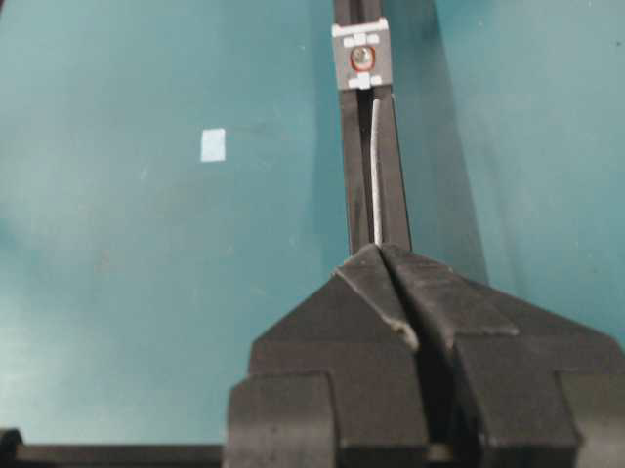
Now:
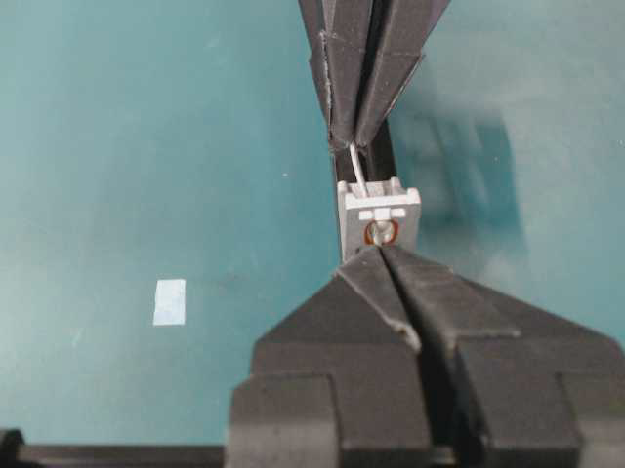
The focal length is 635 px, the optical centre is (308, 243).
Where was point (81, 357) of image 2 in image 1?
[147, 186]
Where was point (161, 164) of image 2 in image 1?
[204, 45]
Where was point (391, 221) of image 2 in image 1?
[368, 47]
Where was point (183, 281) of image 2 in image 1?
[222, 130]
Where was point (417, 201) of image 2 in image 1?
[386, 27]
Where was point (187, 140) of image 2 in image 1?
[225, 26]
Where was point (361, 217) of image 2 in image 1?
[345, 44]
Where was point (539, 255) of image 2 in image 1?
[511, 96]
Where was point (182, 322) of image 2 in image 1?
[223, 158]
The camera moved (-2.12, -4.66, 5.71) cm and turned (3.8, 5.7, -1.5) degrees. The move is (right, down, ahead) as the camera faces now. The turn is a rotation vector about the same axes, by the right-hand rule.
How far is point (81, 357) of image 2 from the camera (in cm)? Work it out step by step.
In image 1: (147, 186)
Lens distortion: small
Without the rotation = (147, 186) rotated by (-3.8, -5.7, 1.5) degrees = (80, 222)
Disparity in y = 222 - 357 = -135 px
Pixels from centre = 222 - 243 = -21 px
Depth = (focal length * move down - pixels from centre * move ahead) / disparity = (635 * (-4.66) - (-21) * 5.71) / (-135) = (-2959.1 - (-119.91)) / (-135) = -2839.19 / (-135) = 21.0 cm
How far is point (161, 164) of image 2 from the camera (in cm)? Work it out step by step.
In image 1: (204, 45)
Lens distortion: small
Without the rotation = (204, 45) rotated by (-3.8, -5.7, 1.5) degrees = (145, 83)
Disparity in y = 83 - 164 = -81 px
Pixels from centre = 83 - 243 = -160 px
Depth = (focal length * move down - pixels from centre * move ahead) / disparity = (635 * (-4.66) - (-160) * 5.71) / (-81) = (-2959.1 - (-913.6)) / (-81) = -2045.5 / (-81) = 25.3 cm
